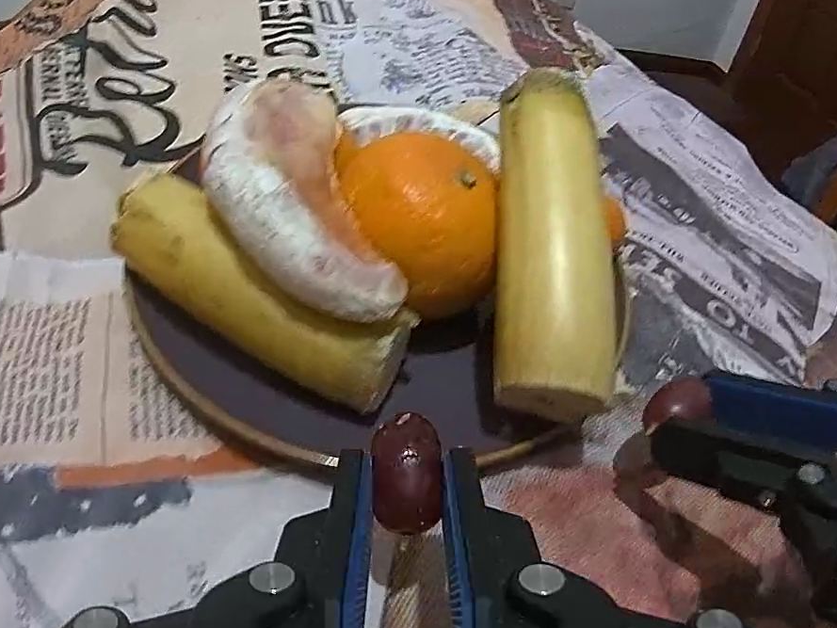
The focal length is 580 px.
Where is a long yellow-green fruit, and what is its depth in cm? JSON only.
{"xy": [553, 319], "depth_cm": 15.4}
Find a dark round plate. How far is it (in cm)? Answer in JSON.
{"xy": [239, 395], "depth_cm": 16.7}
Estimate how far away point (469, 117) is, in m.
0.310
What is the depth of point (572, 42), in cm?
49.9
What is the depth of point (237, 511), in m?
0.152
